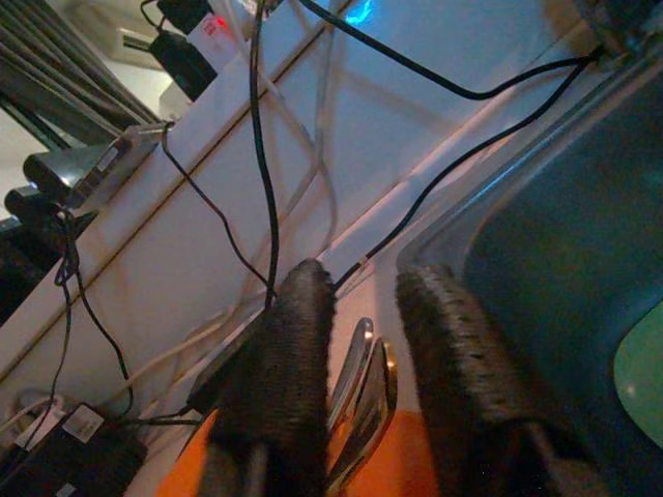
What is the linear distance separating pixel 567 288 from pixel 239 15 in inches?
14.41

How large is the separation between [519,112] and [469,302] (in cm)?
37.0

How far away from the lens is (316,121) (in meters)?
0.41

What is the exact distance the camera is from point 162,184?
1.420 feet

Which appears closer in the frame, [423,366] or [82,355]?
[423,366]

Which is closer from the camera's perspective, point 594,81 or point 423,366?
point 423,366

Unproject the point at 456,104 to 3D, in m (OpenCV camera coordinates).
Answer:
(0.120, -0.143, 0.403)

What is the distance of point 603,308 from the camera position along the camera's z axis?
0.33 meters

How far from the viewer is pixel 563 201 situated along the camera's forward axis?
0.32 m

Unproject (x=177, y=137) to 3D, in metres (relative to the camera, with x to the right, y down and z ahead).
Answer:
(-0.152, -0.113, 0.412)

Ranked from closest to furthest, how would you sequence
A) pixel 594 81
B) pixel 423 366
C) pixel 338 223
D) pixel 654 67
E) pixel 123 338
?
pixel 423 366 → pixel 654 67 → pixel 594 81 → pixel 338 223 → pixel 123 338

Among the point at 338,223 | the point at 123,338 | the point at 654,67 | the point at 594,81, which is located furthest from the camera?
the point at 123,338

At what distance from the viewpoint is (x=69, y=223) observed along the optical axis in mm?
387

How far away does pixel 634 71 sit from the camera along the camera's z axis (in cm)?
31.0

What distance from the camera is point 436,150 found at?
0.42m

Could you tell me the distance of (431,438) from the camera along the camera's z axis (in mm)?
72

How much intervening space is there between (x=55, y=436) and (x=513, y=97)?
61.0cm

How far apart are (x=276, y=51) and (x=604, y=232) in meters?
0.32

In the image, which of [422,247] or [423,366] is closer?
[423,366]

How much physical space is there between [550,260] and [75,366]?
1.845 feet

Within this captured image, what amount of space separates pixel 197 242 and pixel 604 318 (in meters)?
0.39

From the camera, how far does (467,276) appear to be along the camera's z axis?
0.978 ft

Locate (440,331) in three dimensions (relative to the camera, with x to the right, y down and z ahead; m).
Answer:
(0.019, 0.014, 0.074)
